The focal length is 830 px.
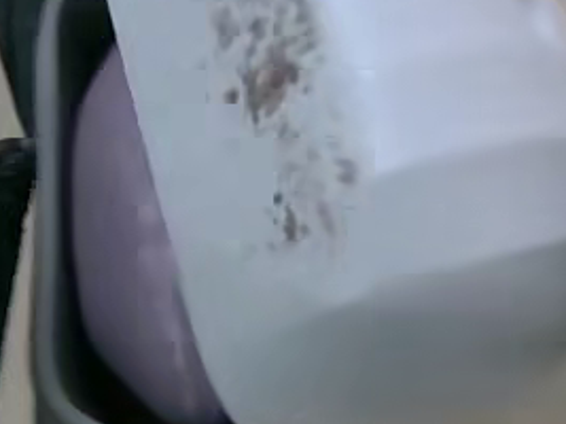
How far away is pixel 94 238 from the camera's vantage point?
0.316 ft

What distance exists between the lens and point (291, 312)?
80 mm

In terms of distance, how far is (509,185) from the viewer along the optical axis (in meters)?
0.082

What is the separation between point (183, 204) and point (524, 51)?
0.133 ft

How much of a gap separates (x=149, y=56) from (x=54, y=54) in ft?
0.064

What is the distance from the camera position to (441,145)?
80 mm

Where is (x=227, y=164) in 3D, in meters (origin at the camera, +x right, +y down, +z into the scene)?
(-0.006, -0.005, 0.085)

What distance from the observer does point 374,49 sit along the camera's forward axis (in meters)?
0.079

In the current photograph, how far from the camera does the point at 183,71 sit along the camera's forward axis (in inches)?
3.55

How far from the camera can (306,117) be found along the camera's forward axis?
8.0 centimetres

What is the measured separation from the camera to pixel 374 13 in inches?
3.19

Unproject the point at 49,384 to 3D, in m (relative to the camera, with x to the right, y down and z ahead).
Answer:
(-0.025, 0.018, 0.091)

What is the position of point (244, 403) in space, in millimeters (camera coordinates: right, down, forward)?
(-4, 19, 86)

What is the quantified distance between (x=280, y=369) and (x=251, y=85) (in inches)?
1.11

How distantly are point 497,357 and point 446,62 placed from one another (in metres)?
0.030

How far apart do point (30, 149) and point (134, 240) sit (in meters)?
0.019

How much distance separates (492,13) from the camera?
8.9cm
